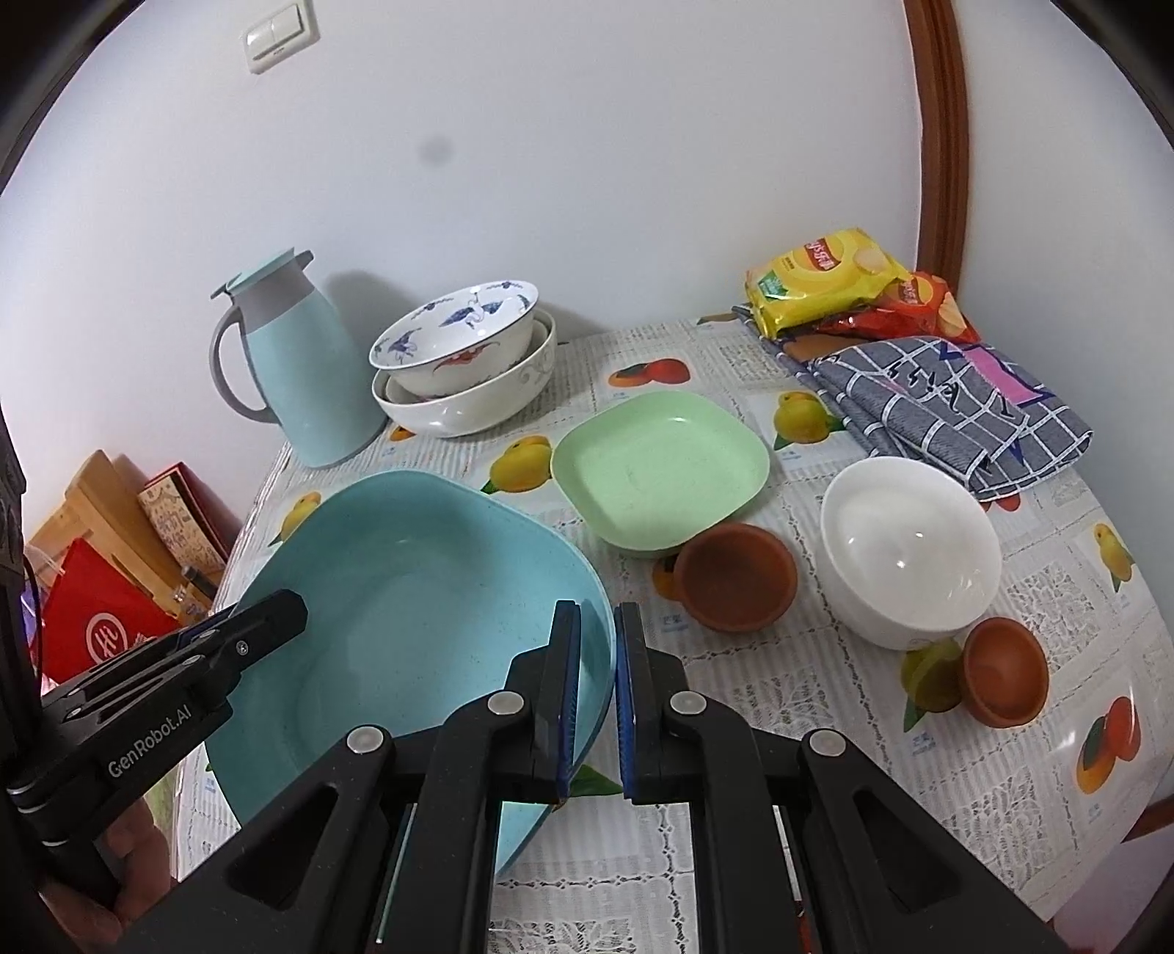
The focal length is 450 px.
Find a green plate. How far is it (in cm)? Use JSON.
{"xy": [662, 465], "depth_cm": 35.4}
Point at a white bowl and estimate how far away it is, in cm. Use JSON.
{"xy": [910, 564], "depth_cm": 25.1}
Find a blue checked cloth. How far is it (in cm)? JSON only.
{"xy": [960, 409], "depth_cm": 30.1}
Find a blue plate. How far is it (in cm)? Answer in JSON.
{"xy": [422, 581], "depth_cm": 16.0}
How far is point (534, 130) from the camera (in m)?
0.362
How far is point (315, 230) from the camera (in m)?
0.383
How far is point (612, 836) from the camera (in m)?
0.183
